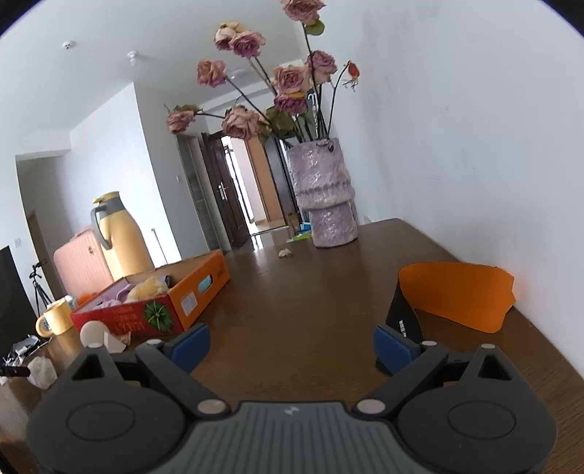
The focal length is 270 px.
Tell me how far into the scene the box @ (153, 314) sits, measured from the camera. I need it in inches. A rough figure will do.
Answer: 15 in.
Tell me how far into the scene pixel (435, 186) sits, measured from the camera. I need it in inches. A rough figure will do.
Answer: 16 in.
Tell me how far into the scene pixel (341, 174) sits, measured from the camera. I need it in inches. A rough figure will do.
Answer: 22 in.
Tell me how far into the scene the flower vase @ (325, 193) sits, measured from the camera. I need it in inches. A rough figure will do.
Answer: 22 in.
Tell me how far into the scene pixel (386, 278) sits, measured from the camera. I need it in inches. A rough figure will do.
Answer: 16 in.
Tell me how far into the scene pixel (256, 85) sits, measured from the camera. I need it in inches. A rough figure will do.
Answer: 155 in.
